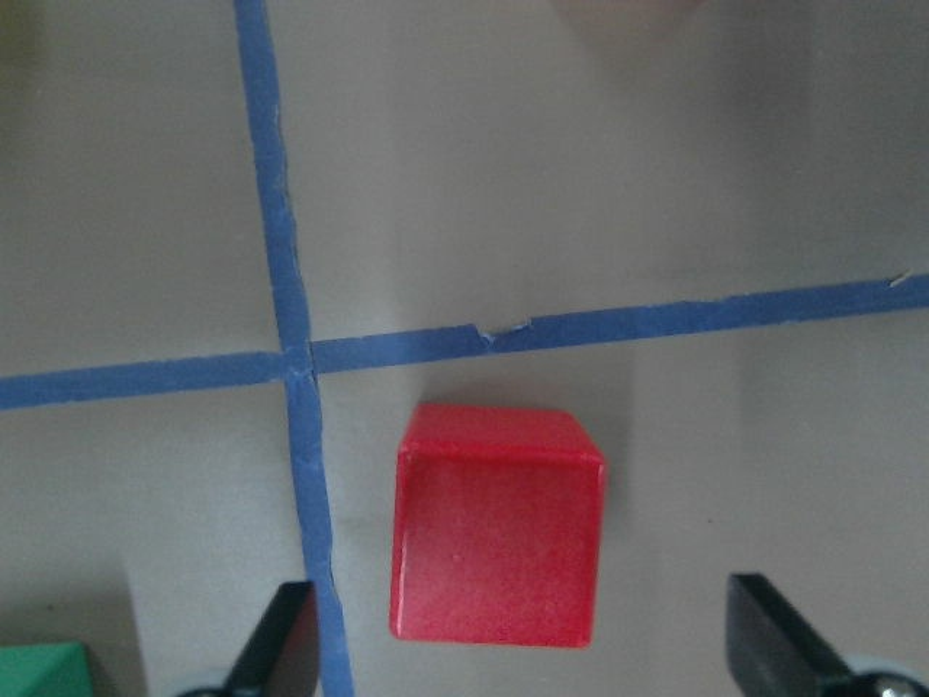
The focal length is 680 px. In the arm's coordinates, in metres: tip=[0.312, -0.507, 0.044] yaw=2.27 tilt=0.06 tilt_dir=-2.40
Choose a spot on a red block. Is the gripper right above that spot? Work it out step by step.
Red block: pixel (498, 514)
Going straight down, the gripper lands at: (516, 590)
Gap right in the image ≈ -0.004 m
Gap up in the image ≈ 0.019 m
Image right, in the arm's axes = (cos(yaw), sin(yaw)) = (cos(2.27), sin(2.27)) = (-0.644, 0.765)
Image up, in the arm's axes = (-sin(yaw), cos(yaw)) = (-0.765, -0.644)
Move = gap right × image right + gap up × image up = -0.004 × (-0.644, 0.765) + 0.019 × (-0.765, -0.644) = (-0.012, -0.015) m
Goal = tip + move = (0.312, -0.507) + (-0.012, -0.015) = (0.300, -0.522) m
Length of the move = √((-0.012)² + (-0.015)²) = 0.019 m
Lined up (within 0.02 m)? 0.019 < 0.02, so yes
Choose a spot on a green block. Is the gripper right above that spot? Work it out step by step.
Green block: pixel (47, 668)
Going straight down, the gripper lands at: (516, 590)
Gap right in the image ≈ -0.137 m
Gap up in the image ≈ -0.036 m
Image right, in the arm's axes = (cos(yaw), sin(yaw)) = (cos(2.27), sin(2.27)) = (-0.644, 0.765)
Image up, in the arm's axes = (-sin(yaw), cos(yaw)) = (-0.765, -0.644)
Move = gap right × image right + gap up × image up = -0.137 × (-0.644, 0.765) + (-0.036) × (-0.765, -0.644) = (0.116, -0.082) m
Goal = tip + move = (0.312, -0.507) + (0.116, -0.082) = (0.428, -0.589) m
Length of the move = √(0.116² + (-0.082)²) = 0.142 m
Lined up (within 0.02 m)? 0.142 ≥ 0.02, so no
